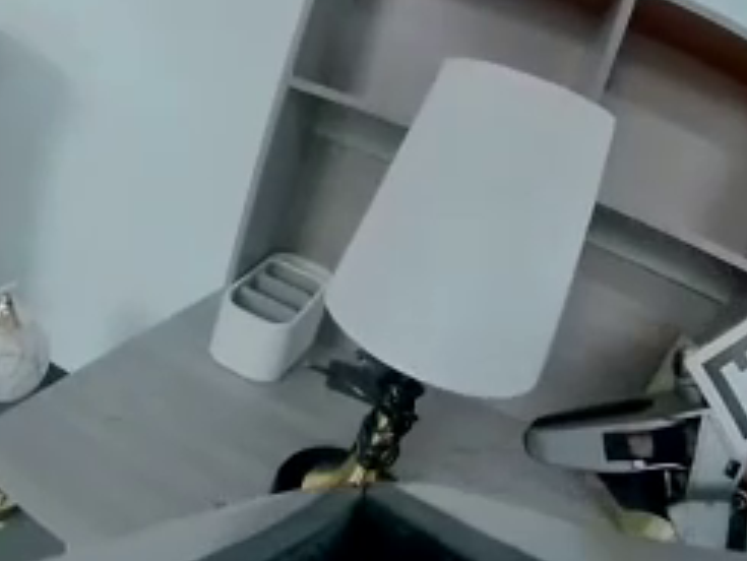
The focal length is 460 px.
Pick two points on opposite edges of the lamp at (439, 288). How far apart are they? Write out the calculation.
Physical size ≈ 13.5 cm
Edges: (343, 256), (557, 328)
Size in the image = √((557 − 343)² + (328 − 256)²) = 226 px
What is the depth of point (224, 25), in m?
0.61
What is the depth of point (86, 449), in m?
0.36
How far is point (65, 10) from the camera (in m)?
0.67
